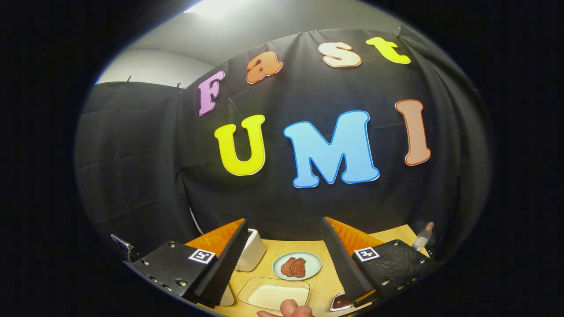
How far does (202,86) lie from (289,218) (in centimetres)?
107.0

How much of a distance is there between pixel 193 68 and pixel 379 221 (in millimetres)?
2960

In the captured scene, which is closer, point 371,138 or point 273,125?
point 371,138

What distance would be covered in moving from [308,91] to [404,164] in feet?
1.67

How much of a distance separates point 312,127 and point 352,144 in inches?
6.68

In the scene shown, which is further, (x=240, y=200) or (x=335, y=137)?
(x=240, y=200)

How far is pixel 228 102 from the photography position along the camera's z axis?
0.67 m

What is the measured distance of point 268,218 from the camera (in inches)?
25.08

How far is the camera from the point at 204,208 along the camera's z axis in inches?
29.39

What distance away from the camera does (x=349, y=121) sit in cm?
46.6

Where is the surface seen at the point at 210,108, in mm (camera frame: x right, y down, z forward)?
(-430, -356, 706)

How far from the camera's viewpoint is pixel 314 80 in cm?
50.5

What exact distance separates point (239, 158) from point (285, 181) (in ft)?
0.85

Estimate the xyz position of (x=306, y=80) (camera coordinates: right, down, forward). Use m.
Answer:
(0.104, -0.398, 0.517)

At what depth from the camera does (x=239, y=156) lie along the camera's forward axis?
664mm

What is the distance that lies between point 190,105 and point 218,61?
1.64 m

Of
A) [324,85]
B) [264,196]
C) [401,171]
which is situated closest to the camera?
[401,171]

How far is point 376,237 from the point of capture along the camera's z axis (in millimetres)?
444

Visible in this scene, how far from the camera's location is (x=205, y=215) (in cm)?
74.9

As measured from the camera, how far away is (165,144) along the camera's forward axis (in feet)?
2.36

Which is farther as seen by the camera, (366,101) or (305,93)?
(305,93)

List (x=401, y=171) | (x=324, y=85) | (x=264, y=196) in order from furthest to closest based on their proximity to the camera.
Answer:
(x=264, y=196) > (x=324, y=85) > (x=401, y=171)

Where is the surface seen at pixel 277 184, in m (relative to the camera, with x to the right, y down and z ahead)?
(-0.024, 0.113, 0.601)
